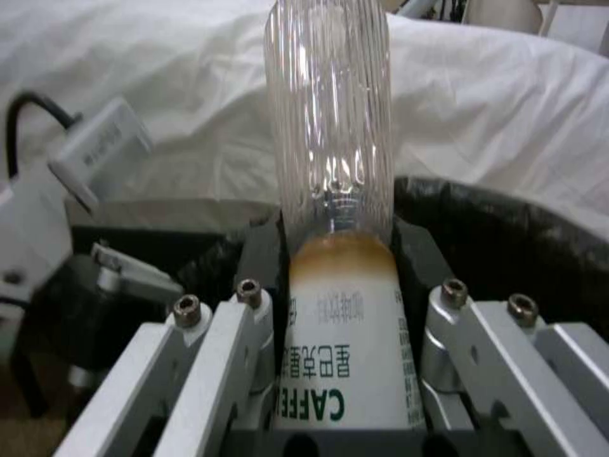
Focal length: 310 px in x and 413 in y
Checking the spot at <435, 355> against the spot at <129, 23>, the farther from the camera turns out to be the spot at <129, 23>.
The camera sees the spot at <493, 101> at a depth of 39.6 centimetres.
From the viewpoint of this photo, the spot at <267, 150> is 38.7 centimetres away.
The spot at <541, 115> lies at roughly 40.0 centimetres from the camera.
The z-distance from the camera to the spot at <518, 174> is 40.5 centimetres.
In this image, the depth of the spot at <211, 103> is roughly 37.3 centimetres.
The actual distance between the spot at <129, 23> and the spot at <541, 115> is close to 52.9 centimetres.
